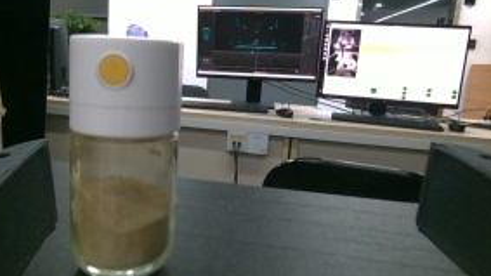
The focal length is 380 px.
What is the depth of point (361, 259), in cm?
23.9
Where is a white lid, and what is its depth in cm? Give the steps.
Position in the image: (124, 68)
Endpoints: (70, 86), (179, 86)
Size in the image = 179 - 70 = 109 px
Real size ≈ 5.4 cm
Depth = focal length * real size / size in the image = 380 * 5.4 / 109 = 18.8 cm
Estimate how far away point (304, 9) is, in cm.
176.9
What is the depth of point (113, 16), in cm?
485.1
